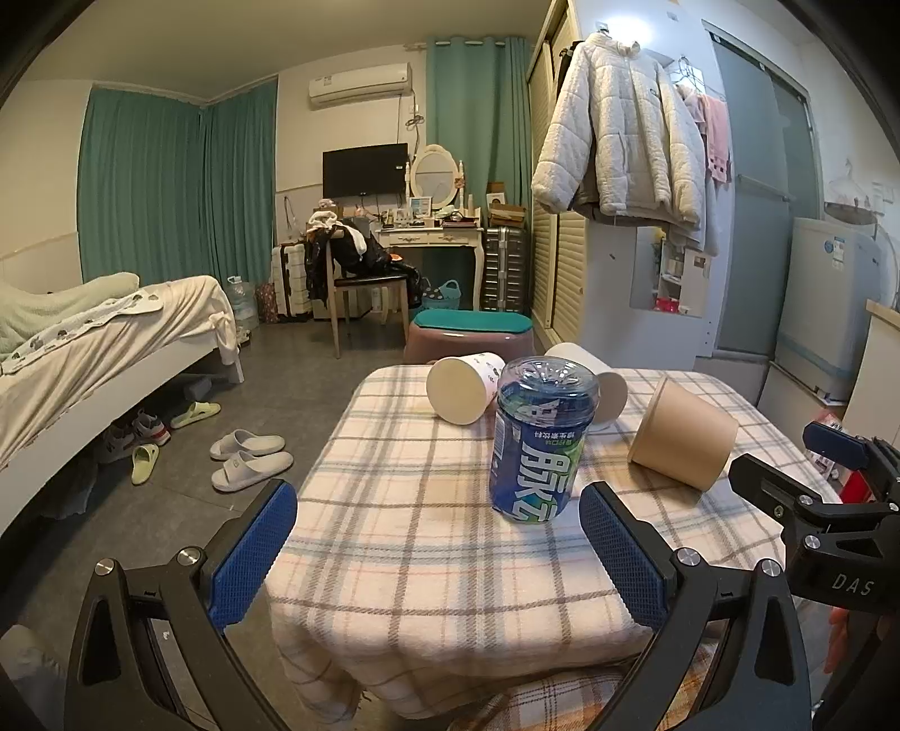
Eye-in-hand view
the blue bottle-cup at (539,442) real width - 6.1 cm
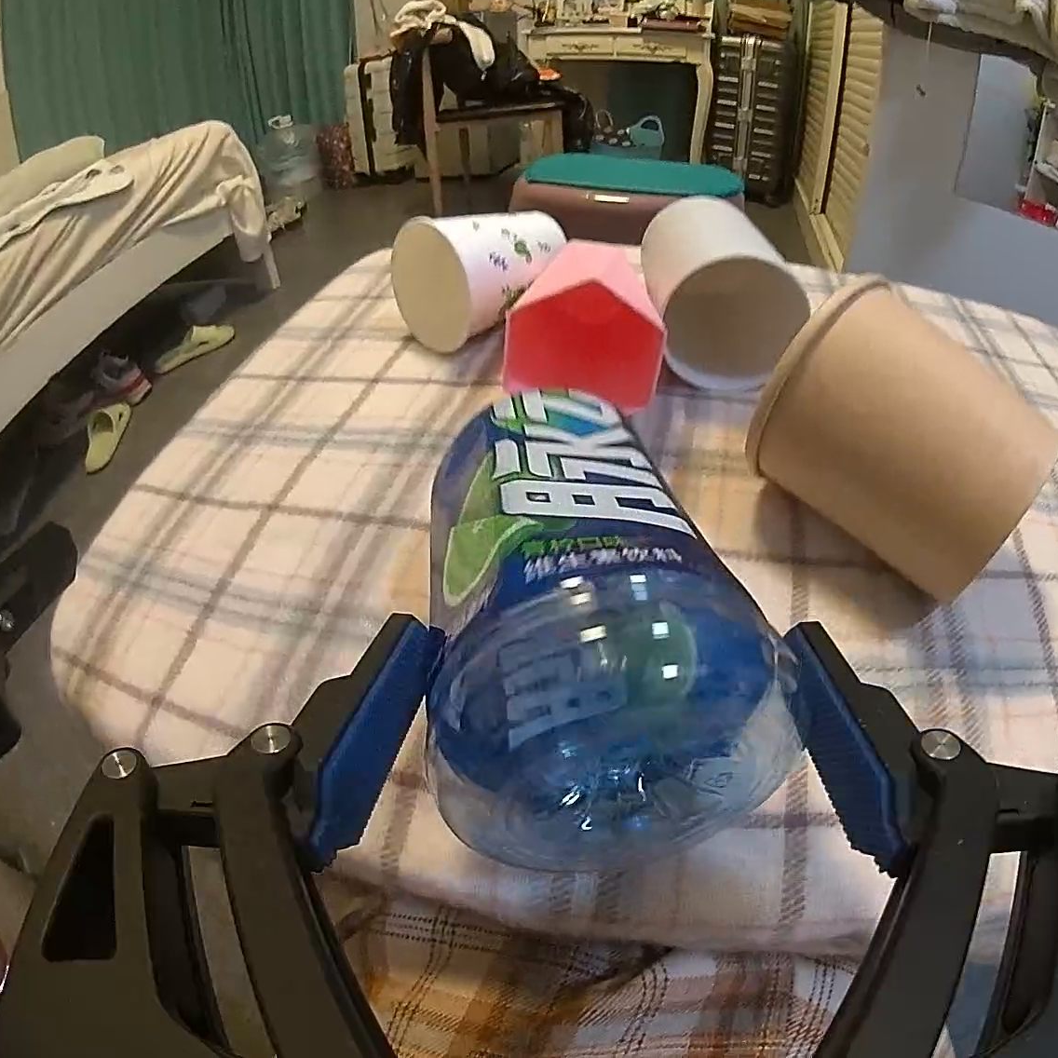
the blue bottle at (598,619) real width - 5.7 cm
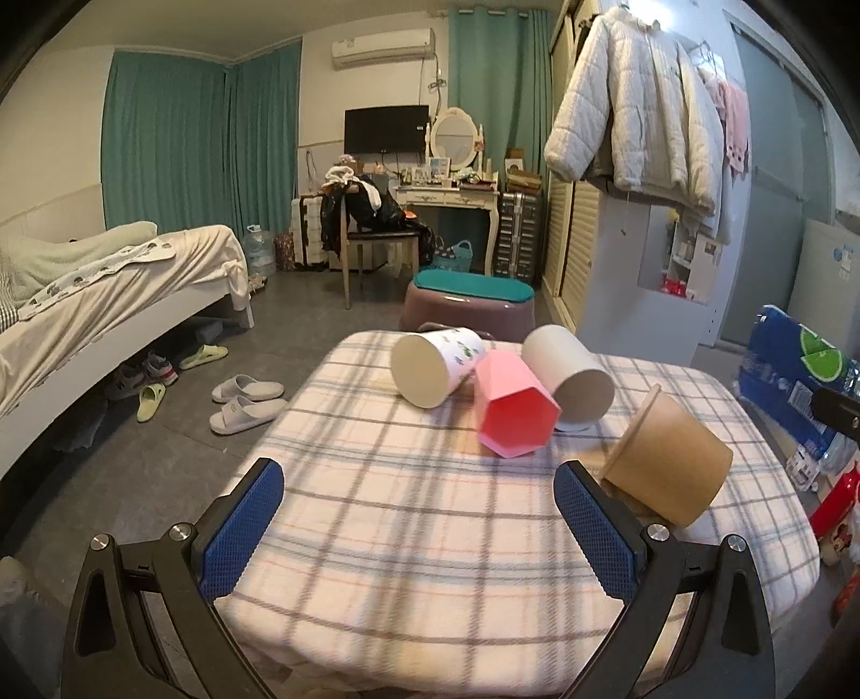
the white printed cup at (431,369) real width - 9.2 cm
